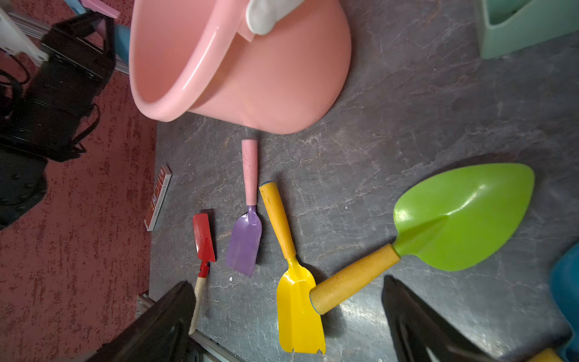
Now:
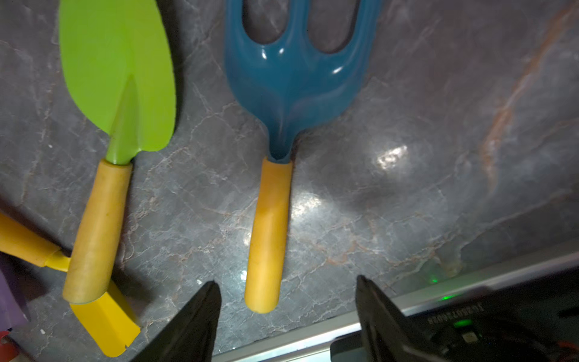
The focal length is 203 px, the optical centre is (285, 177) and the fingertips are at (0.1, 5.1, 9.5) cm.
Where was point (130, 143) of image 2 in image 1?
[413, 249]
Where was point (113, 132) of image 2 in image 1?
[410, 237]
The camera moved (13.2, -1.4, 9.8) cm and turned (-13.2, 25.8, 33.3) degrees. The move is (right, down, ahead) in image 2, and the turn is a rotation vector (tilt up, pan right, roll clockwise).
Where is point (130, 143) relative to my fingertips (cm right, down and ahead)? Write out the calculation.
Match in image 1: (413, 249)
Lens distortion: small
Without the rotation = (413, 249) rotated by (13.2, -25.8, -33.3) degrees = (313, 151)
Parallax in x = 313 - 130 = 183 px
Pixels from centre = 313 - 285 = 28 px
Depth = (focal length * move right - pixels from centre * move ahead) / parallax = (203 * 13.2 - 28 * 9.8) / 183 = (2679.6 - 274.4) / 183 = 2405.2 / 183 = 13.1 cm
Right of the camera ~ -10.0 cm
Down from the camera ~ -2.0 cm
Offset = (right, down, depth) - fingertips = (-10.0, -2.0, 13.1) - (0.1, 5.1, 9.5) = (-10.1, -7.1, 3.6) cm
Between the fingers? no
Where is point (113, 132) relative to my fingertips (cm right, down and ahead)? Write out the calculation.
Match in image 1: (410, 237)
Lens distortion: small
Without the rotation = (410, 237) rotated by (13.2, -25.8, -33.3) degrees = (307, 143)
Parallax in x = 307 - 113 = 194 px
Pixels from centre = 307 - 285 = 22 px
Depth = (focal length * move right - pixels from centre * move ahead) / parallax = (203 * 13.2 - 22 * 9.8) / 194 = (2679.6 - 215.6) / 194 = 2464 / 194 = 12.7 cm
Right of the camera ~ -10.8 cm
Down from the camera ~ -2.6 cm
Offset = (right, down, depth) - fingertips = (-10.8, -2.6, 12.7) - (0.1, 5.1, 9.5) = (-10.9, -7.7, 3.2) cm
Between the fingers? no
